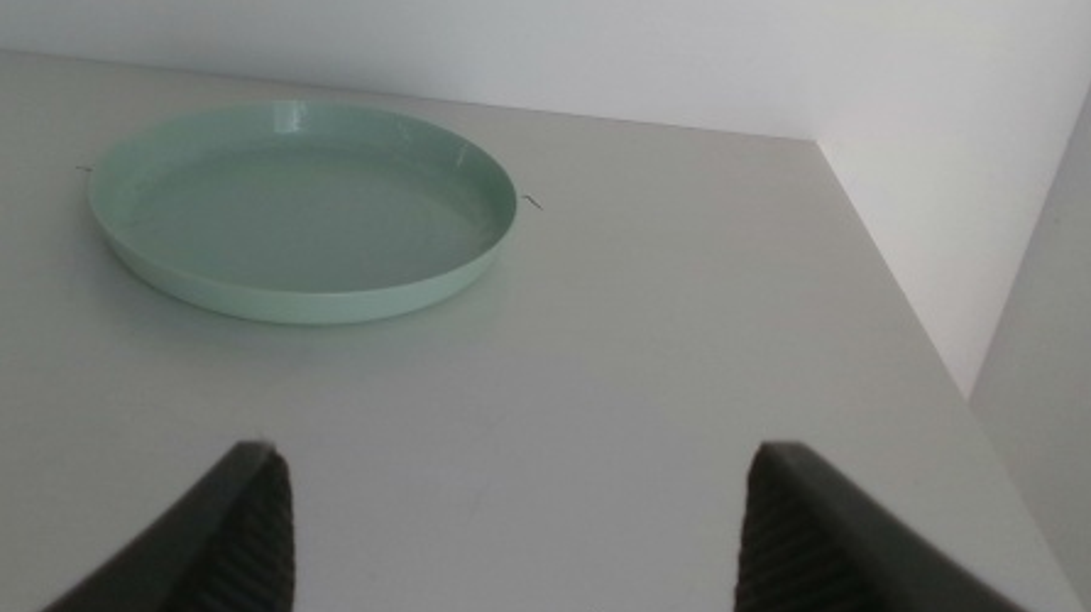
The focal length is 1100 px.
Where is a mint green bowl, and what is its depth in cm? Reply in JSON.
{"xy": [304, 214], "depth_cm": 49.7}
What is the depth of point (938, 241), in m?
0.68
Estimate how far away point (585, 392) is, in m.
0.40
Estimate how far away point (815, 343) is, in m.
0.45
